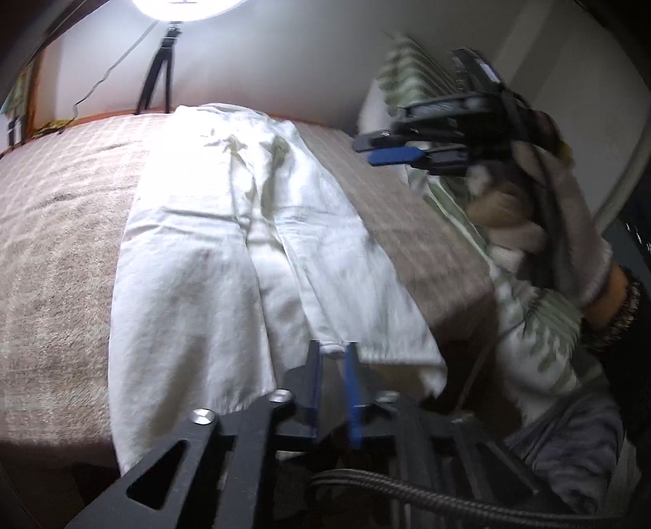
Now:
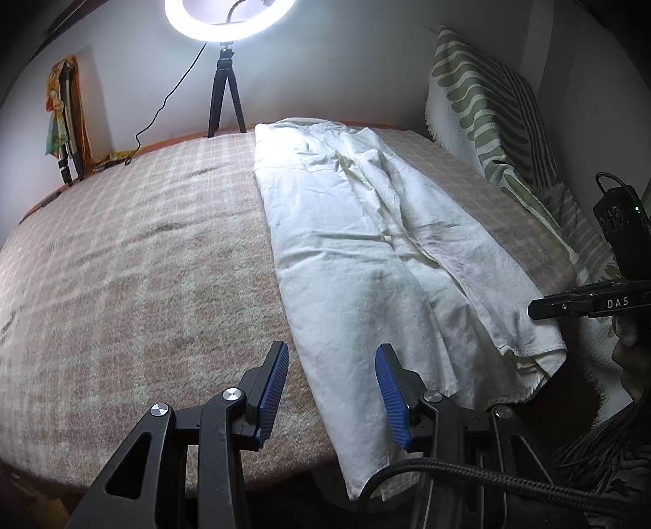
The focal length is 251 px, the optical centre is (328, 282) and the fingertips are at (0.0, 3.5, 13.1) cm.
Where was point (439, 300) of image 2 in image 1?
[272, 288]
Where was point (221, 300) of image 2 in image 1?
[74, 268]
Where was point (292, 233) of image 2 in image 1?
[145, 208]
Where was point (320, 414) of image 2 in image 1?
[108, 388]
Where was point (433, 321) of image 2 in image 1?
[259, 311]
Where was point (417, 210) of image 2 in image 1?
[290, 194]
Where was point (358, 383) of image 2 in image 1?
[133, 361]
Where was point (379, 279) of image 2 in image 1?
[203, 257]
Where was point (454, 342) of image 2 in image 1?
[284, 338]
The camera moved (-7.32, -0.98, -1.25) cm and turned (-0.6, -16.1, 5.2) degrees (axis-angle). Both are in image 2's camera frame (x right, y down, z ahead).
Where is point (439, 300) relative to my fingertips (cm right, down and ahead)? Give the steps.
Match in image 1: (272, 288)
Lens distortion: too large to triangulate
Depth: about 17.5 cm
Right of the camera: about 8.3 cm
Down from the camera: about 1.3 cm
Offset = (right, down, depth) - fingertips = (8.3, 1.3, 17.5) - (0.0, 3.5, 13.1) = (8.3, -2.2, 4.4) cm
Is that point where the fingertips would close? no
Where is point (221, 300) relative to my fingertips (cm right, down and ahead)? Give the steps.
Match in image 1: (74, 268)
Lens distortion: too large to triangulate
Depth: about 17.6 cm
Right of the camera: about -8.0 cm
Down from the camera: about 1.4 cm
Offset = (right, down, depth) - fingertips = (-8.0, 1.4, 17.6) - (0.0, 3.5, 13.1) = (-8.0, -2.1, 4.5) cm
Is that point where the fingertips would close? no
